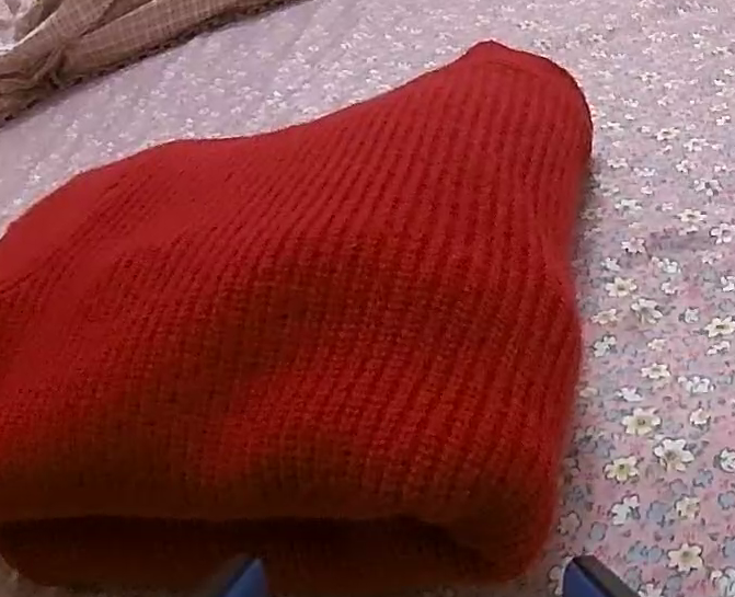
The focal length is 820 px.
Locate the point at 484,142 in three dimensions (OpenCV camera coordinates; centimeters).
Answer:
(3.7, -5.0, 25.6)

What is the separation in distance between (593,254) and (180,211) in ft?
0.517

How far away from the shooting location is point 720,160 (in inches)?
13.16

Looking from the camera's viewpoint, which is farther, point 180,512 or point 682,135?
point 682,135

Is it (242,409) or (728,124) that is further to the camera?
(728,124)

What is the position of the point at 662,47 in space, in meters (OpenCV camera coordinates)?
(0.170, -0.151, 0.442)

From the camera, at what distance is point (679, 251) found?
300 mm

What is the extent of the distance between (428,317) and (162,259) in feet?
0.266

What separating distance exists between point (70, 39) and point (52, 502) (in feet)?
2.121

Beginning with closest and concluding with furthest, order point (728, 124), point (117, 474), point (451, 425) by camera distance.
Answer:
point (451, 425)
point (117, 474)
point (728, 124)

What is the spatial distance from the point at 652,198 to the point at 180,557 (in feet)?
0.776

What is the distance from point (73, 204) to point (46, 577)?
0.139 meters

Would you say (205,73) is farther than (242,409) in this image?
Yes

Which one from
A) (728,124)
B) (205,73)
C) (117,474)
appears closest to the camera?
(117,474)

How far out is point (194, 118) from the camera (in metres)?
0.577

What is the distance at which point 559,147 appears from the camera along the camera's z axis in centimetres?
28.3

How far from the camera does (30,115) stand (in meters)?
0.751

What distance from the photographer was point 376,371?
0.627 feet

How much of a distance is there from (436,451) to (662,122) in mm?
264

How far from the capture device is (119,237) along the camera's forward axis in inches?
10.06

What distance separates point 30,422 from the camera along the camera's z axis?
8.26 inches

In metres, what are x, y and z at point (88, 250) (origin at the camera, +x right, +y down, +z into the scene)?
(-0.091, -0.017, 0.256)

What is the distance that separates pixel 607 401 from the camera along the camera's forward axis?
0.823 ft
